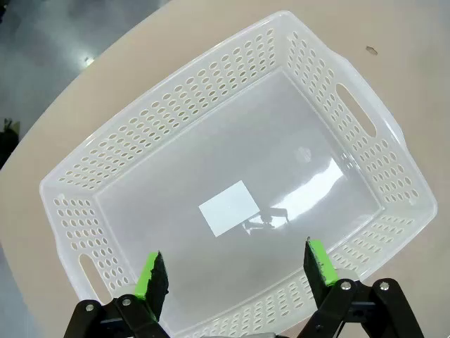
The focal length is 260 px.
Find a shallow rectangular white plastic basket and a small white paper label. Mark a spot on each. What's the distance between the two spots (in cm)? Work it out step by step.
Shallow rectangular white plastic basket: pixel (176, 87), depth ≈ 20.5 cm
Small white paper label: pixel (226, 207), depth ≈ 24.5 cm
Offset across the image ≈ 11.3 cm
Depth offset = 24.5 - 20.5 = 4.0 cm
Distance = √(offset across the image² + depth offset²) = √(11.3² + 4.0²) = 12.0 cm
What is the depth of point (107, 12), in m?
1.311
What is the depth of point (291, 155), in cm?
24.5
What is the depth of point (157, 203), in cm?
25.0
